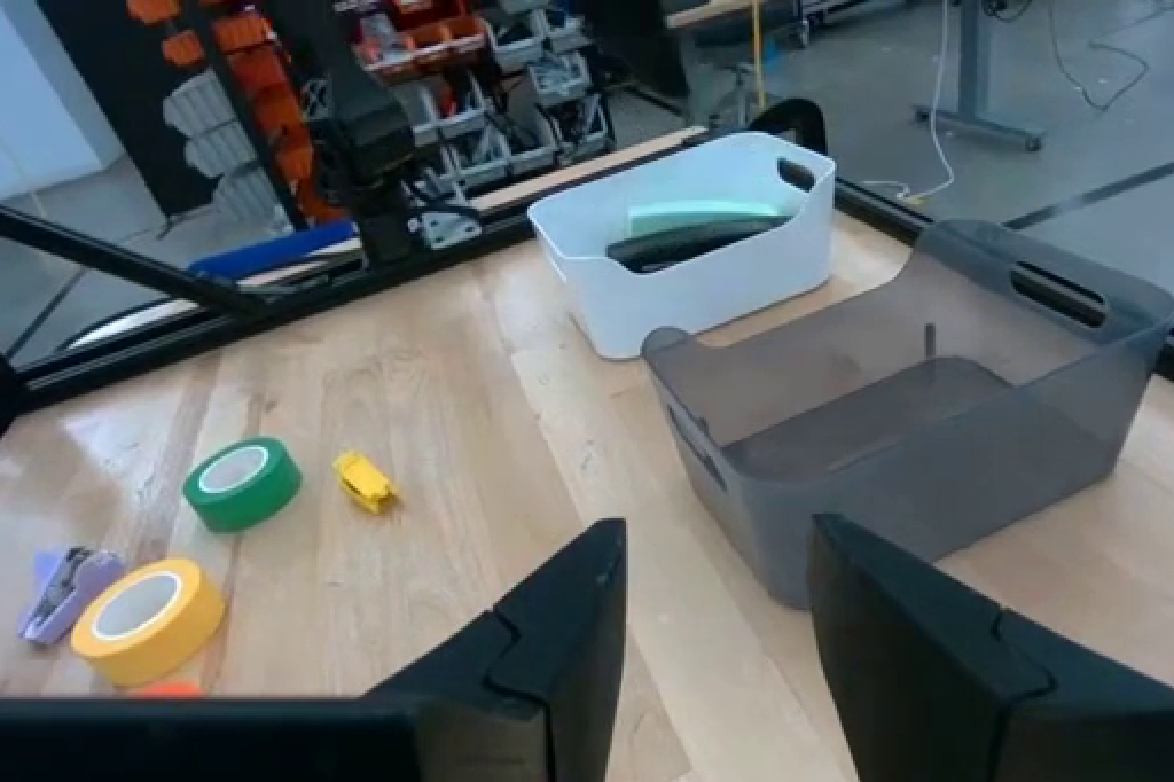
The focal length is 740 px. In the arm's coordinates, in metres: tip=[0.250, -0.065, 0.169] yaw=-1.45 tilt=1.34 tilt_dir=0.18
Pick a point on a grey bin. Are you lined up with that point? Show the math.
Grey bin: at (998, 423)
Where the gripper would land if lowered vertically: below the image
Offset right in the image: about 0.102 m
Offset up in the image: about 0.152 m
Image right, in the arm's axes = (cos(yaw), sin(yaw)) = (cos(-1.45), sin(-1.45)) = (0.121, -0.993)
Image up, in the arm's axes = (-sin(yaw), cos(yaw)) = (0.993, 0.121)
Move = offset right * image right + offset up * image up = 0.102 * (0.121, -0.993) + 0.152 * (0.993, 0.121) = (0.163, -0.083) m
Target = tip + move = (0.250, -0.065) + (0.163, -0.083) = (0.413, -0.148) m
Length of the move = sqrt(0.163^2 + (-0.083)^2) = 0.183 m
Lined up (within 0.02 m)? 0.183 >= 0.02, so no
